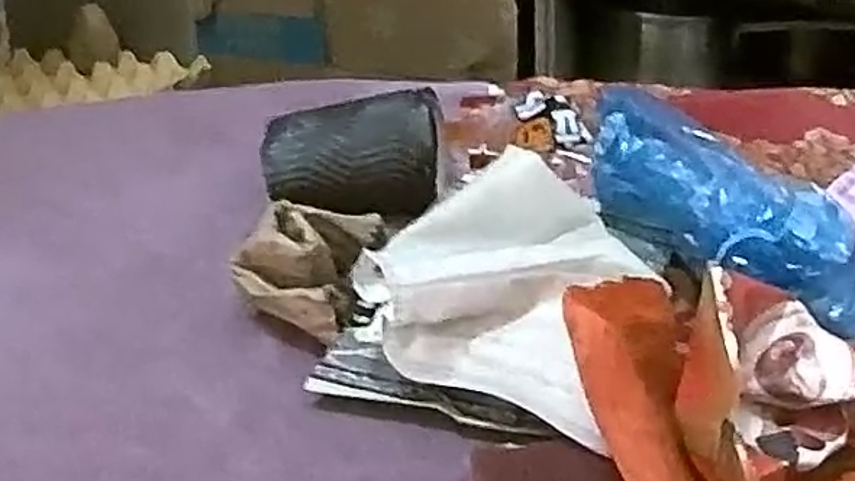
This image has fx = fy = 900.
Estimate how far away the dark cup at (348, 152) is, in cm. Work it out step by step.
Physical size: about 7.7 cm
Edge pixels: (261, 152), (438, 152)
Size in the image = 438 - 261 = 177 px
Depth = focal length * physical size / size in the image = 900 * 7.7 / 177 = 39.2 cm
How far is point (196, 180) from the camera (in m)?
0.459
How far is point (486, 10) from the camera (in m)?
0.813
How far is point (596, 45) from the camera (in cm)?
102.5
